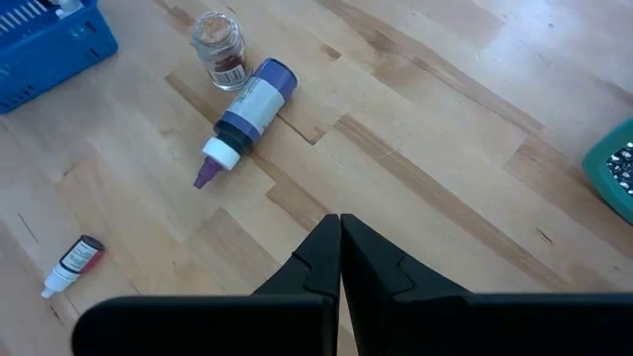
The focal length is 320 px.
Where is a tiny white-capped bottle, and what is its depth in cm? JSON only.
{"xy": [82, 256], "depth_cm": 23.6}
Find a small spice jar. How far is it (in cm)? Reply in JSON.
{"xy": [216, 35], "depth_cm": 24.6}
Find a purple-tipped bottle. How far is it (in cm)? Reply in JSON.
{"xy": [242, 124], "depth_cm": 24.8}
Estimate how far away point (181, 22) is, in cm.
32.7
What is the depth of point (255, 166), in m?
0.270
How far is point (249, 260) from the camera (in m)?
0.245
